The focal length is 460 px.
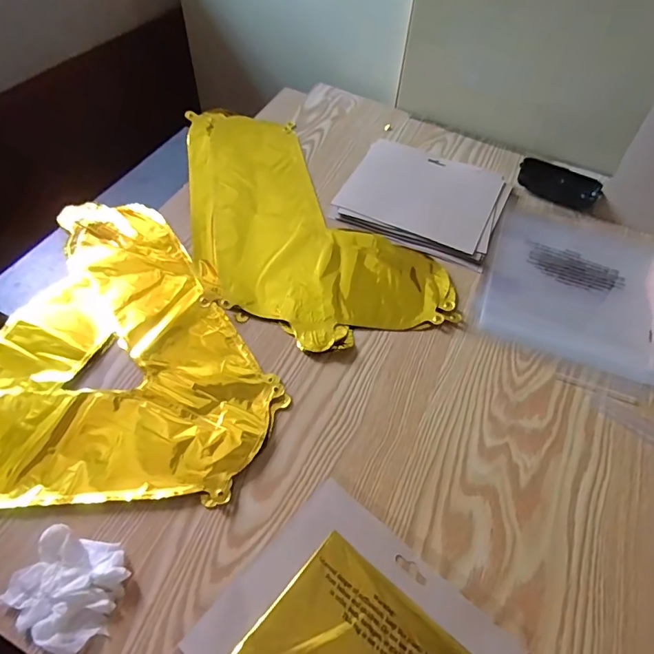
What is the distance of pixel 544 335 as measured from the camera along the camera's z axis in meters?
0.526

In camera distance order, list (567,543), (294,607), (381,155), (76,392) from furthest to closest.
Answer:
(381,155) → (76,392) → (567,543) → (294,607)

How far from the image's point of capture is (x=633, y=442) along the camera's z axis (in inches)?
17.59

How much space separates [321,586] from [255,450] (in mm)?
123

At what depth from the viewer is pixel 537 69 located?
0.680m

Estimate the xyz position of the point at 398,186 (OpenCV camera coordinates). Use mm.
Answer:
(101, -196, 645)

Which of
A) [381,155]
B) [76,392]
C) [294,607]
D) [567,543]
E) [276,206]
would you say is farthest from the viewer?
[381,155]

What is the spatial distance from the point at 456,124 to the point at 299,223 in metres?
0.354

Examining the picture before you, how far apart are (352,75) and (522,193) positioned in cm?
64.0

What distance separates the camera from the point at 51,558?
348 mm

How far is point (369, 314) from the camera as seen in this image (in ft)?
1.702

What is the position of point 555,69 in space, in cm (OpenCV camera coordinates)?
(33.2, -37.4, 66.9)

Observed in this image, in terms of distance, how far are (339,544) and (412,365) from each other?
0.631 ft

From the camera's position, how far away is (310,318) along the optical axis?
1.663 feet

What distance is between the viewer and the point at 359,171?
2.157 feet

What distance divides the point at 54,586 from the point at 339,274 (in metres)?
0.395

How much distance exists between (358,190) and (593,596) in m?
0.512

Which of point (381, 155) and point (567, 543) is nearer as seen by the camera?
point (567, 543)

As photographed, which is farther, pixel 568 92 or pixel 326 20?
pixel 326 20

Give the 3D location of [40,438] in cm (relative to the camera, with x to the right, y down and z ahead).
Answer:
(-25.6, 10.0, 41.3)

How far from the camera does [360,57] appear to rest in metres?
1.075

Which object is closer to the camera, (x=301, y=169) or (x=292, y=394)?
(x=292, y=394)

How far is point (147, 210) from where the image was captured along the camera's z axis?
596 millimetres
